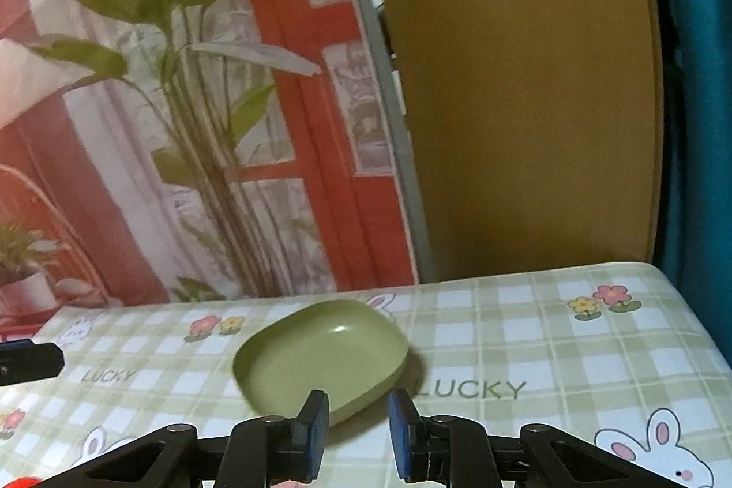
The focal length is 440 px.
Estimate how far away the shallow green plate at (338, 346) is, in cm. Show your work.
True size ≈ 15.0 cm
Edges: (249, 403), (396, 325)
Apparent size = √((396 - 249)² + (403 - 325)²) = 166 px
Depth = focal length × true size / apparent size = 440 × 15.0 / 166 = 39.8 cm
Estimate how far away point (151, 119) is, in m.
0.46
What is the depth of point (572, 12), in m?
0.34
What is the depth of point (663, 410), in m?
0.27
